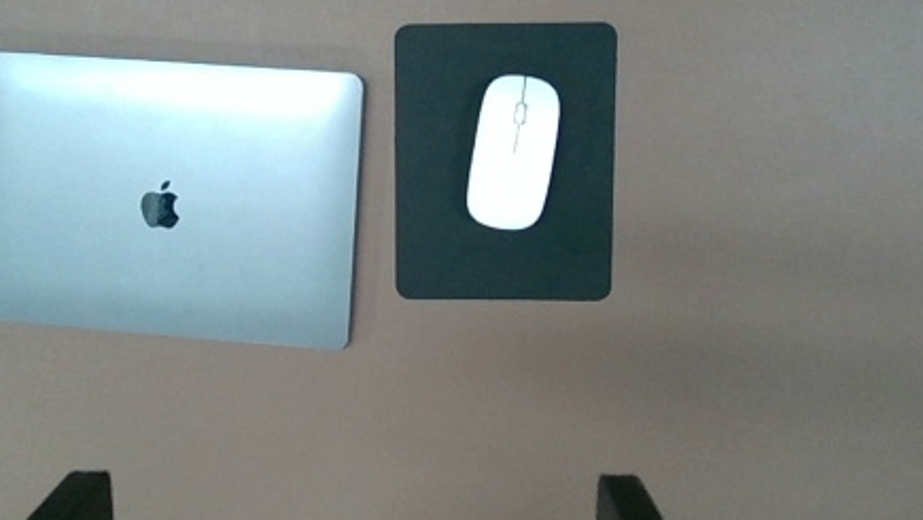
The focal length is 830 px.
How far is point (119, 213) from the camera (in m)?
0.634
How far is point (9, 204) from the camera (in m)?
0.641
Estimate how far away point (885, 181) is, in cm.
60.5
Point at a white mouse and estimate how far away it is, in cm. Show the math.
Position in the image: (518, 113)
Edges: (501, 227), (526, 76)
Size in pixels = sqrt((526 - 501)^2 + (227 - 76)^2) = 153 px
True size: about 11.1 cm
Depth = focal length * true size / size in pixels = 830 * 11.1 / 153 = 60.2 cm
